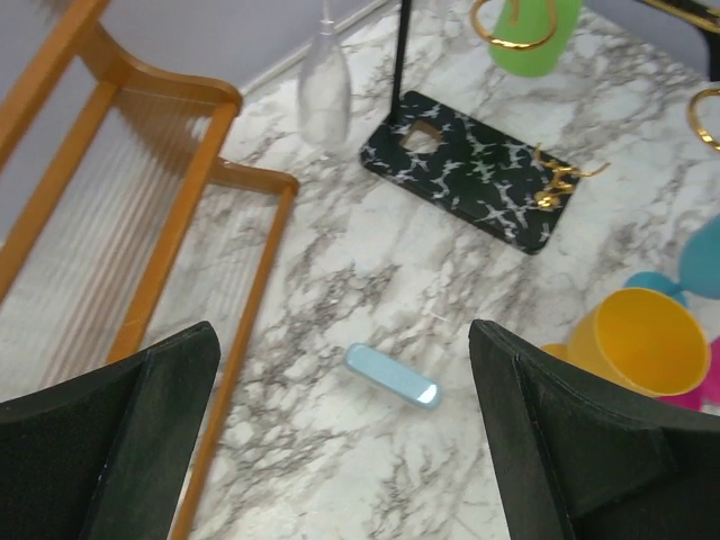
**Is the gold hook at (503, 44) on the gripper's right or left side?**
I'm going with right.

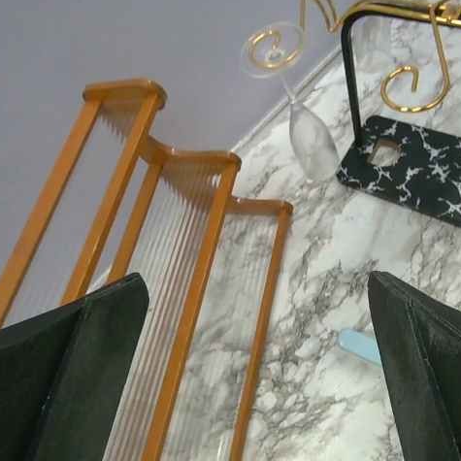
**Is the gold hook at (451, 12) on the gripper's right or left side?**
I'm going with right.

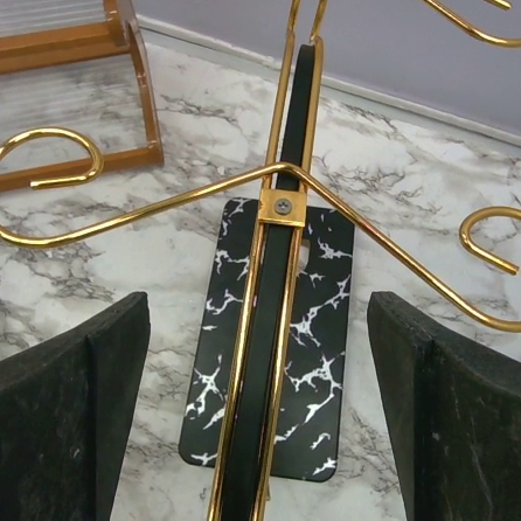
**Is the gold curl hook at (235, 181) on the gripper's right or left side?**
I'm going with left.

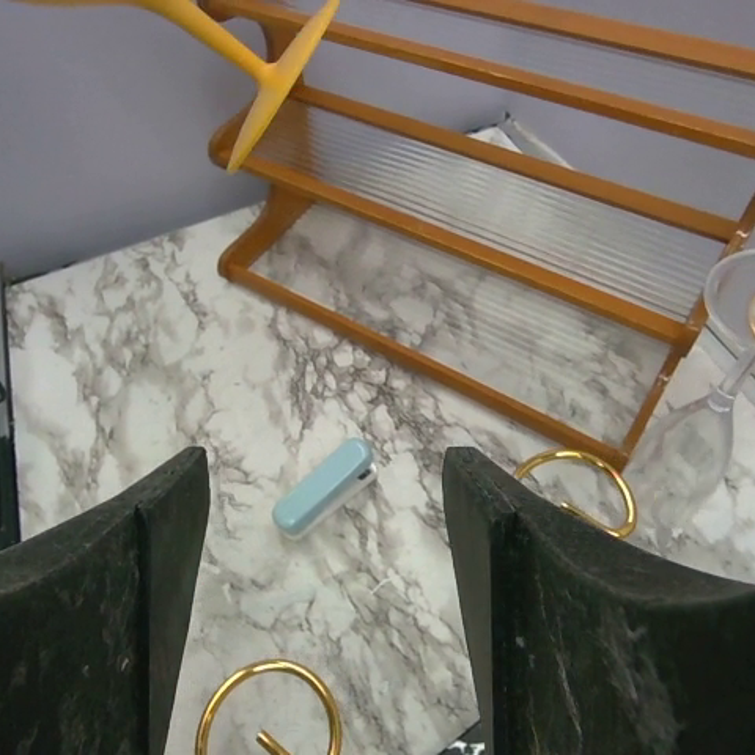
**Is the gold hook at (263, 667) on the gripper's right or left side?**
I'm going with left.

